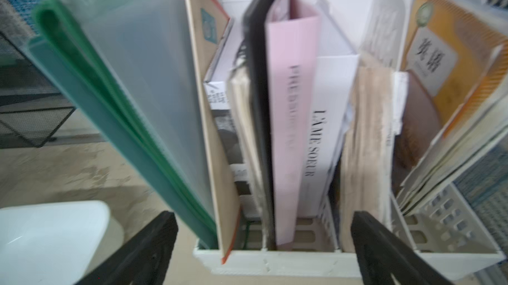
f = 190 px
* **Image up/down needed from the gripper axis for the white storage box at (453, 242):** down
* **the white storage box at (453, 242) sideways correction (centimetres; use signs: + is right):** 24.1
* **forward reach from the jaw tips to the white storage box at (453, 242) (centimetres):** 8.6
